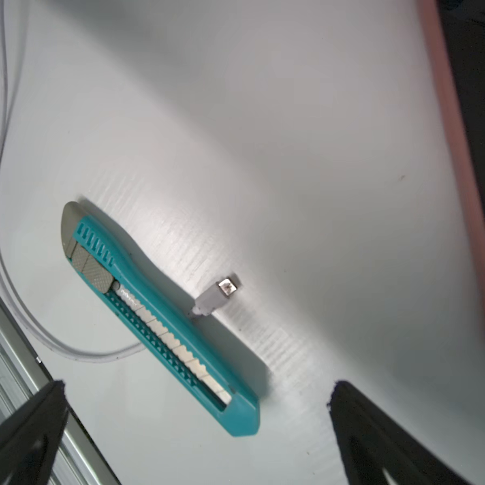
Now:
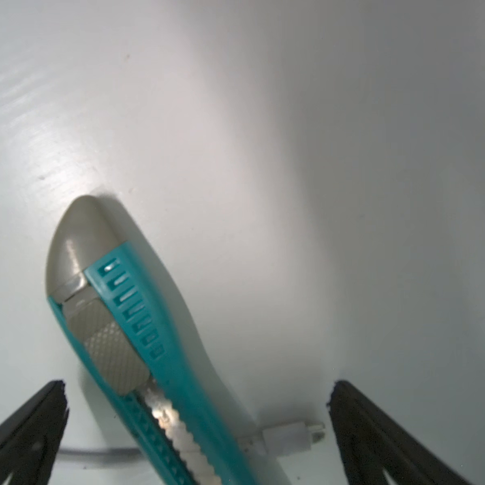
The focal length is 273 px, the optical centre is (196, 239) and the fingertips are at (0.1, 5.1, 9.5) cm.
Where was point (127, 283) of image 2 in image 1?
[90, 233]
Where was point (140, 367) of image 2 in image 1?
[108, 275]
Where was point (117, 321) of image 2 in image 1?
[91, 254]
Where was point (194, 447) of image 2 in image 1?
[152, 316]
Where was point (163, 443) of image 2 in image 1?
[134, 318]
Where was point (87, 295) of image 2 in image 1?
[78, 247]
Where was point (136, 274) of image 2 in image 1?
[94, 226]
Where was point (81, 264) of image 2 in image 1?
[71, 233]
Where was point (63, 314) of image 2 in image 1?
[72, 261]
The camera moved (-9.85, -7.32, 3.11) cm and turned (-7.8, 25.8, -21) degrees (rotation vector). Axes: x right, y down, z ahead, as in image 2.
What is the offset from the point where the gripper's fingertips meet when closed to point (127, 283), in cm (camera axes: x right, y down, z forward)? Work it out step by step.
Match in image 1: (90, 233)
Lens distortion: small
With the camera's turn undone = (90, 233) rotated by (7.8, -25.8, 21) degrees = (-77, 105)
Shift in x = -77 - 127 = -204 px
Pixels from centre = -77 - 196 = -273 px
Depth = (focal length * move right - pixels from centre * move ahead) / shift = (273 * (-9.85) - (-273) * 3.11) / (-204) = (-2689.05 - (-849.03)) / (-204) = -1840.02 / (-204) = 9.0 cm
Right of the camera = (x - centre x) * depth / focal length = (127 - 196) * 9.0 / 273 = -2.3 cm
Down from the camera = (y - centre y) * depth / focal length = (283 - 239) * 9.0 / 273 = 1.5 cm
From the fingertips = (right, down, depth) - fingertips = (-2.3, 1.5, 9.0) - (0.1, 5.1, 9.5) = (-2.4, -3.6, -0.5) cm
Would the fingertips close on that exact spot? no
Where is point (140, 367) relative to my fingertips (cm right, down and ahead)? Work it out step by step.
Match in image 1: (108, 275)
Lens distortion: small
With the camera's turn undone = (108, 275) rotated by (7.8, -25.8, 21) degrees = (-64, 171)
Shift in x = -64 - 140 = -204 px
Pixels from centre = -64 - 196 = -260 px
Depth = (focal length * move right - pixels from centre * move ahead) / shift = (273 * (-9.85) - (-260) * 3.11) / (-204) = (-2689.05 - (-808.6)) / (-204) = -1880.45 / (-204) = 9.2 cm
Right of the camera ~ -1.9 cm
Down from the camera ~ 4.0 cm
From the fingertips = (right, down, depth) - fingertips = (-1.9, 4.0, 9.2) - (0.1, 5.1, 9.5) = (-2.0, -1.1, -0.3) cm
Would the fingertips close on that exact spot? maybe
